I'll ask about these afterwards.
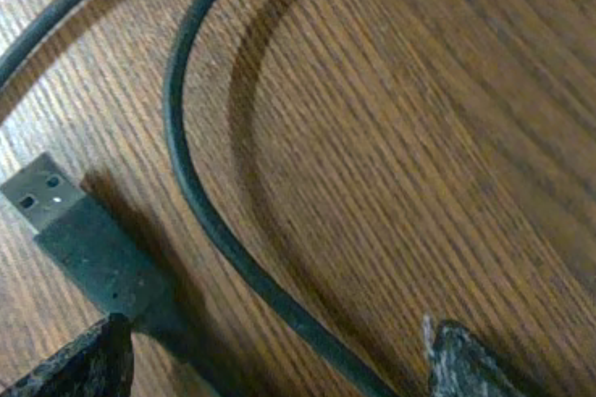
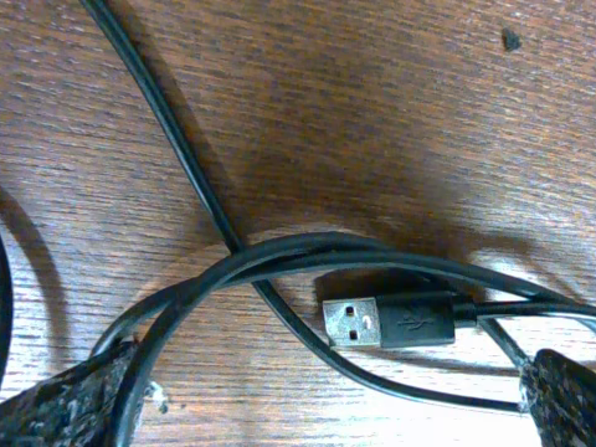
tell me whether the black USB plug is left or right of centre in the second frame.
right

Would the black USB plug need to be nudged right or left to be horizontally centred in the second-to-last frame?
right

